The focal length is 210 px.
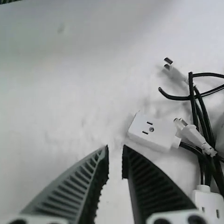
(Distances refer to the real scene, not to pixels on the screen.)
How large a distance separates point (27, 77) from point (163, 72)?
20.8 cm

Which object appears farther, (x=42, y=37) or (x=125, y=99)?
(x=42, y=37)

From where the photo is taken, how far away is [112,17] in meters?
0.363

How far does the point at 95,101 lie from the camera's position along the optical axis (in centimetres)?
28.5

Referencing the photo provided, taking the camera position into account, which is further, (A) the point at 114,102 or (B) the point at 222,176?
(A) the point at 114,102

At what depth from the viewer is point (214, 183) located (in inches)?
8.09

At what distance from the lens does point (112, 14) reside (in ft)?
1.199

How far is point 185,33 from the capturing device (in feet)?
1.011

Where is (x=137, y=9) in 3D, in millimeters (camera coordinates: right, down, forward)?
(42, -173, 357)

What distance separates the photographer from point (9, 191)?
0.251 meters

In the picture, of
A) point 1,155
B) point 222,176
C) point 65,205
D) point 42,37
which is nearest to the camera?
point 65,205

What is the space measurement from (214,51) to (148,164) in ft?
0.765

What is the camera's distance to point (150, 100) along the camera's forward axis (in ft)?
0.876

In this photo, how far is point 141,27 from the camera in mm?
334

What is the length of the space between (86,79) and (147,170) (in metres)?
0.221

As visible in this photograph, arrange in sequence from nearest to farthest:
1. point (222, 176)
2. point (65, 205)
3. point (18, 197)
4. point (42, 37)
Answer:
point (65, 205) < point (222, 176) < point (18, 197) < point (42, 37)

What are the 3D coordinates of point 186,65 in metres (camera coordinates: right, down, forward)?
(0.100, -0.063, 0.280)

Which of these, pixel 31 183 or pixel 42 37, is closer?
pixel 31 183

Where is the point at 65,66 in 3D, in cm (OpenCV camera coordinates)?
(-7.2, -7.1, 33.2)

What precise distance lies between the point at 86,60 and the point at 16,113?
12.8 centimetres

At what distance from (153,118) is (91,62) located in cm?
14.4

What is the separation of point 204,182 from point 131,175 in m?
0.132

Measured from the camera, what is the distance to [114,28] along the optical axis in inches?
13.69
